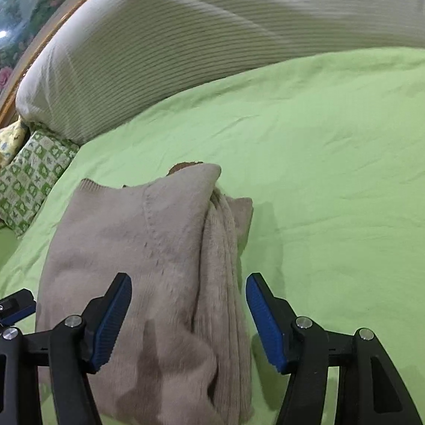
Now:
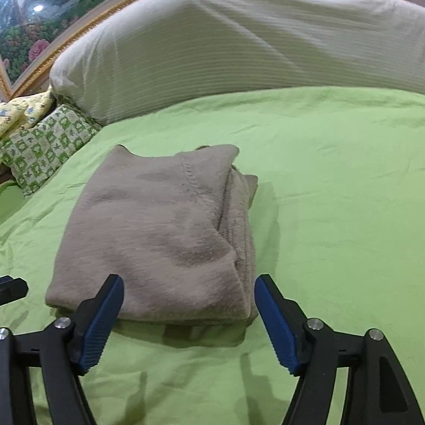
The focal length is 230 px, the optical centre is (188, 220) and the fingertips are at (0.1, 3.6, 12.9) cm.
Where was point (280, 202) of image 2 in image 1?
[285, 235]
